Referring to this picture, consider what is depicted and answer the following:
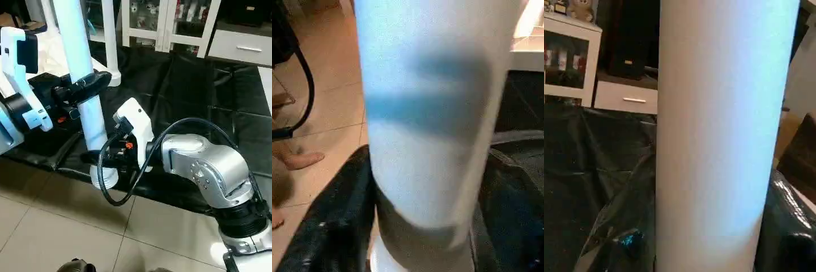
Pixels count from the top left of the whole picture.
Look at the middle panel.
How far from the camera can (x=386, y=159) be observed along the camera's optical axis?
7.1 centimetres

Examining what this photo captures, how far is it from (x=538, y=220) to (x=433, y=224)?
0.109 ft

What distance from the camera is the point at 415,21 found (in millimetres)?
49

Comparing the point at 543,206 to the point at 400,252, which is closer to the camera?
the point at 543,206

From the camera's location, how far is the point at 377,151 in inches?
2.85

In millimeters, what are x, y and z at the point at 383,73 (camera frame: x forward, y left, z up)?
(59, 6, 16)

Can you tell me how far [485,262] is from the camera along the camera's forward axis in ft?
0.591

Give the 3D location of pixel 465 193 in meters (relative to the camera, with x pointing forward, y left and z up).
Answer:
(0.076, -0.020, -0.020)

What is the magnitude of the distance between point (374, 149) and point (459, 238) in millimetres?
49

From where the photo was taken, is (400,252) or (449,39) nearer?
(449,39)

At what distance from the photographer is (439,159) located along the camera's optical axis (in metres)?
0.065

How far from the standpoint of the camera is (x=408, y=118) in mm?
60

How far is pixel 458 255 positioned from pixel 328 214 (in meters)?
0.059

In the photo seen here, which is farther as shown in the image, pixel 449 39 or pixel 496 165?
pixel 496 165

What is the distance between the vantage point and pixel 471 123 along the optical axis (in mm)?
62

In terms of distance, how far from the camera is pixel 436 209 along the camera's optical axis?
0.247ft

